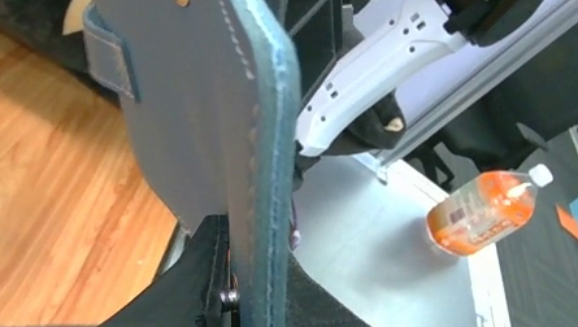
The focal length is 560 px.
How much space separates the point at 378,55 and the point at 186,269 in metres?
0.459

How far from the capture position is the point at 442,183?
2.802 metres

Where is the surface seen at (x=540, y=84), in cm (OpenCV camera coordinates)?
(105.3, -33.1, 242.0)

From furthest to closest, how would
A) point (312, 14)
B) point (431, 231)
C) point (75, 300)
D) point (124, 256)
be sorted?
1. point (431, 231)
2. point (124, 256)
3. point (75, 300)
4. point (312, 14)

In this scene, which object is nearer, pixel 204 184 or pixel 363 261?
pixel 204 184

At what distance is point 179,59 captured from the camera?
0.114 meters

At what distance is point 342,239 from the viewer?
0.804m

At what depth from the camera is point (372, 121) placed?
595mm

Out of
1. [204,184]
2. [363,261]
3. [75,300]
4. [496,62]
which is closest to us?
[204,184]

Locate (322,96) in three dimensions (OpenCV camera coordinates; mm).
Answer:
(32, -66, 561)

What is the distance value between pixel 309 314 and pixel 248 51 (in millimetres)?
40

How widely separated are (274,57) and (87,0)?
19.77 inches

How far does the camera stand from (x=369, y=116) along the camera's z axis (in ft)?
1.947

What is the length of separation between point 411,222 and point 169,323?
2.948 feet

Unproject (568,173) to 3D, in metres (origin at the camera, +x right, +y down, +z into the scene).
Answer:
(2.119, 0.073, 4.408)

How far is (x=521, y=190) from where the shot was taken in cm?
87.1

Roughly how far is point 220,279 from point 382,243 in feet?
2.570

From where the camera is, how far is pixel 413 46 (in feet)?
1.728

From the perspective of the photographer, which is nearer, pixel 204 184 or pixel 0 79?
pixel 204 184

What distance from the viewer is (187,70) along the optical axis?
112 mm

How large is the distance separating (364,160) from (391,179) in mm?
62

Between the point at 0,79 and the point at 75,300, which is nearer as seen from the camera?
the point at 75,300

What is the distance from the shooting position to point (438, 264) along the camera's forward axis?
3.043ft
